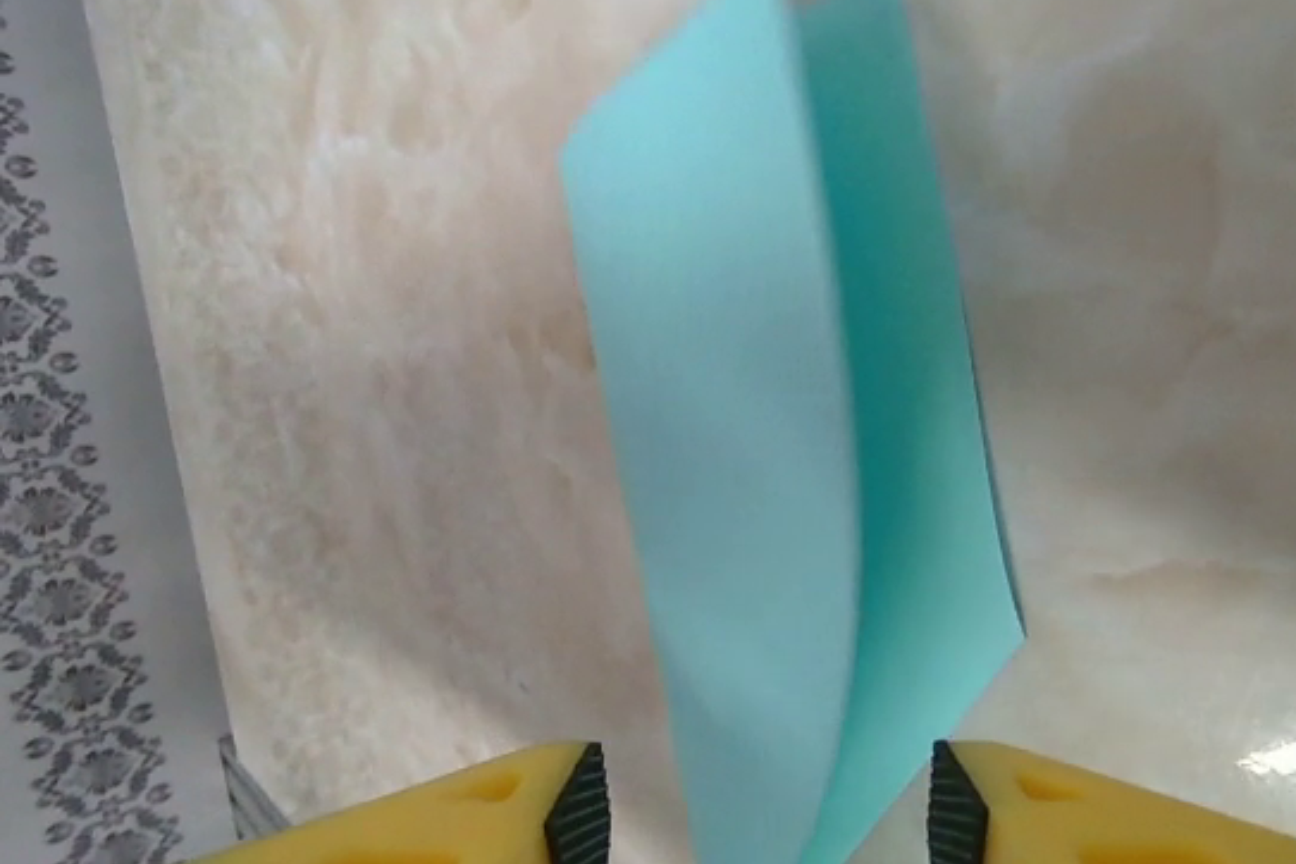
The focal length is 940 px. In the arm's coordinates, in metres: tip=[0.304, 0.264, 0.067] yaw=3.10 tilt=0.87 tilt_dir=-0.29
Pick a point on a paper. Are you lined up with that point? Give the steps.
Paper: pixel (772, 278)
Where the gripper would land if lowered straight down: (1079, 613)
Error right in the picture ≈ -0.056 m
Error up in the picture ≈ 0.043 m
Picture right, in the arm's axes = (cos(yaw), sin(yaw)) = (cos(3.10), sin(3.10)) = (-0.999, 0.042)
Picture up, in the arm's axes = (-sin(yaw), cos(yaw)) = (-0.042, -0.999)
Move = error right * picture right + error up * picture up = -0.056 * (-0.999, 0.042) + 0.043 * (-0.042, -0.999) = (0.054, -0.045) m
Target = tip + move = (0.304, 0.264) + (0.054, -0.045) = (0.358, 0.219) m
Distance to move = sqrt(0.054^2 + (-0.045)^2) = 0.070 m
Lined up (within 0.02 m)? 0.070 >= 0.02, so no
